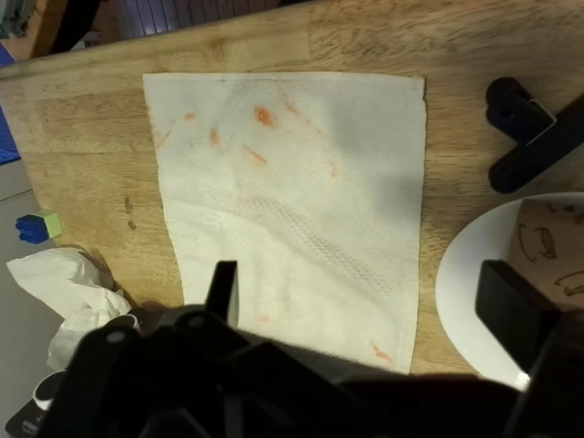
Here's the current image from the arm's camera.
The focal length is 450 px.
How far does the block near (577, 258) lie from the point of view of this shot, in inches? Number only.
10.1
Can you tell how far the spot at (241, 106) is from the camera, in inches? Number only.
15.0
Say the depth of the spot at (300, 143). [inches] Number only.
14.6
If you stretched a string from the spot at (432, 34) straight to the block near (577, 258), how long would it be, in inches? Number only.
6.3
